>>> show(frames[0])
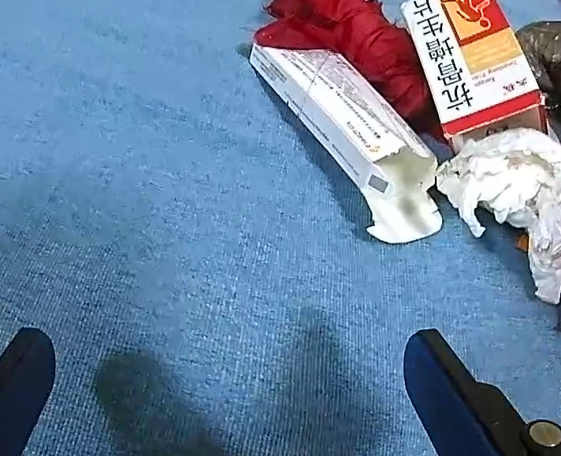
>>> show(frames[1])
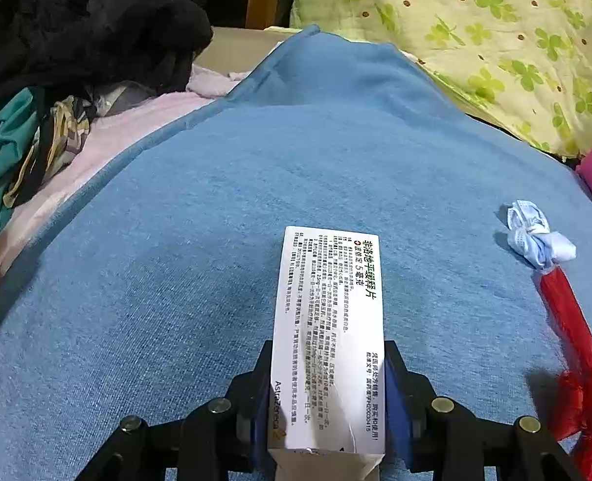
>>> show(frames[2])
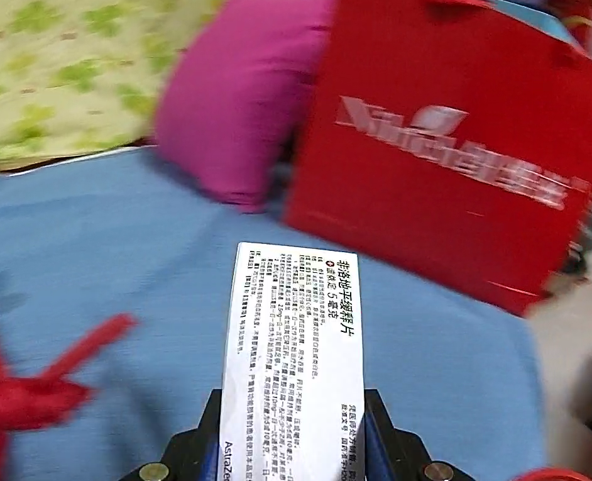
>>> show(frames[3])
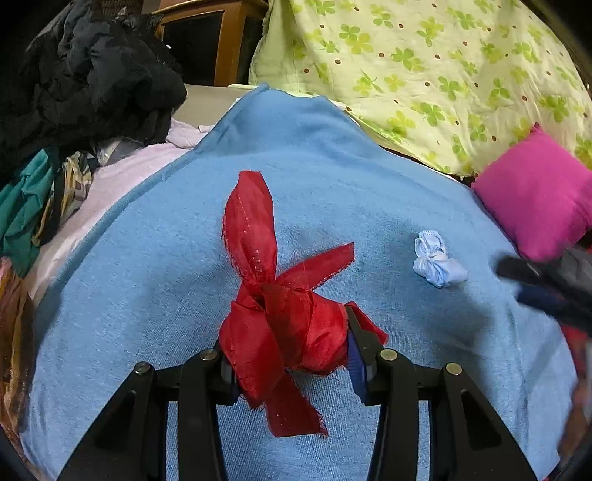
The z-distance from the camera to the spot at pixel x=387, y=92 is 583mm.
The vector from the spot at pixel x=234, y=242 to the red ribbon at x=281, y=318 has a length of 55mm.
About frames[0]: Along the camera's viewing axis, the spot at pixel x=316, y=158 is 210mm out.
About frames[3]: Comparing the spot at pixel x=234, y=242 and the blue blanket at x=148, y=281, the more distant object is the blue blanket at x=148, y=281.
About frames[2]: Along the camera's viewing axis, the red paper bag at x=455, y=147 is 357mm out.
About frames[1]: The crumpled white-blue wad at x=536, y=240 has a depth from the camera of 185mm.
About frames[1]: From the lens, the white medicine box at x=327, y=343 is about 105mm away.
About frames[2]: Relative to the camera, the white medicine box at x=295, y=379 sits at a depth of 101mm.
